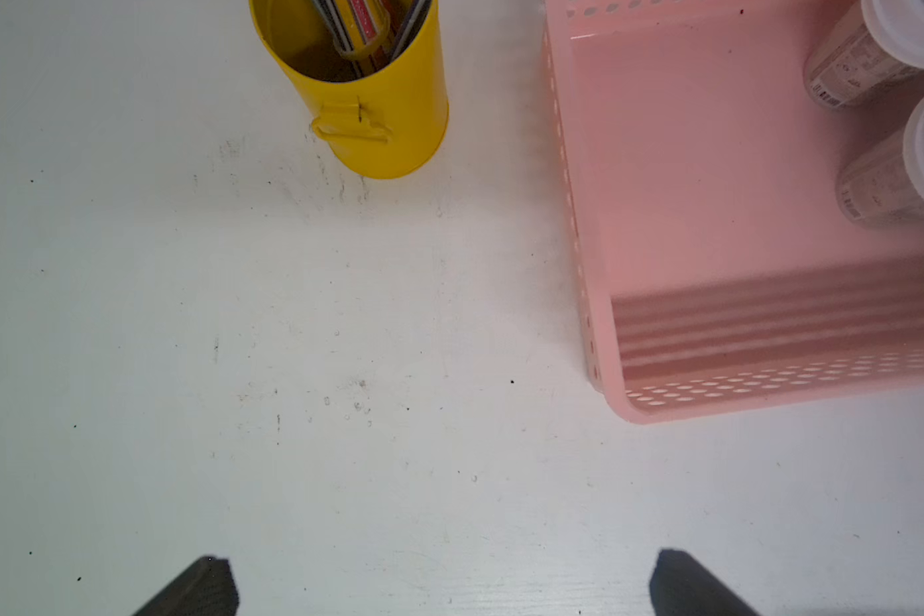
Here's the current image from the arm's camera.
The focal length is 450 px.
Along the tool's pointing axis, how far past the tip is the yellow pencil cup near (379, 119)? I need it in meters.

About 0.195 m.

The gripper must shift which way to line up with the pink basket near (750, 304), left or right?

Pretty sure it's right.

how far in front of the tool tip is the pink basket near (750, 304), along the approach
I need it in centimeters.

Around 20.8 cm to go.

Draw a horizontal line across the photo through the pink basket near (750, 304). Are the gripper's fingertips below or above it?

The gripper's fingertips appear below the pink basket near (750, 304) in the photo.

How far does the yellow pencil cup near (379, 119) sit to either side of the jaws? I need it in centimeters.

Estimate: 3.5 cm to the left.

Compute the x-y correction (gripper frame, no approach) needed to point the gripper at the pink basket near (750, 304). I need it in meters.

It's 0.204 m to the right and 0.037 m down in the gripper's frame.

